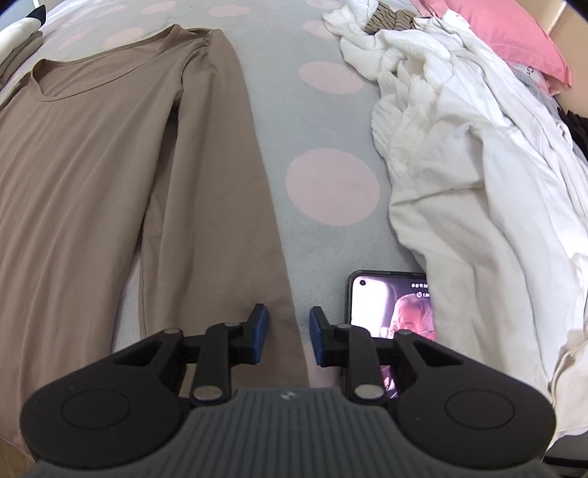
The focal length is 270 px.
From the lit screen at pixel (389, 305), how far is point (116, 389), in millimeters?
156
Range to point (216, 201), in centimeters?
18.6
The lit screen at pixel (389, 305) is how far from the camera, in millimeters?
165
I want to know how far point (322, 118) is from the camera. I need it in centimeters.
23.1
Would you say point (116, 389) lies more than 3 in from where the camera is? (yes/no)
No
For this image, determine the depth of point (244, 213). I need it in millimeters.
183
